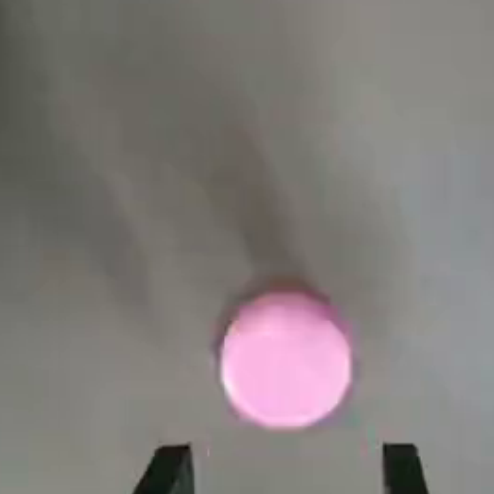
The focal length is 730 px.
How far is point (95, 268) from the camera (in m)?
0.218
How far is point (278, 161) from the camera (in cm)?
21.4
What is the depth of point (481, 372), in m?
0.230
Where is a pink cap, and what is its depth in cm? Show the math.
Pixel: (285, 345)
Opposite edges: (286, 291), (286, 428)
Size in pixels = 428 − 291 = 137 px
Physical size ≈ 3.9 cm
Distance from the camera = focal length × physical size / size in pixels = 730 × 3.9 / 137 = 20.8 cm
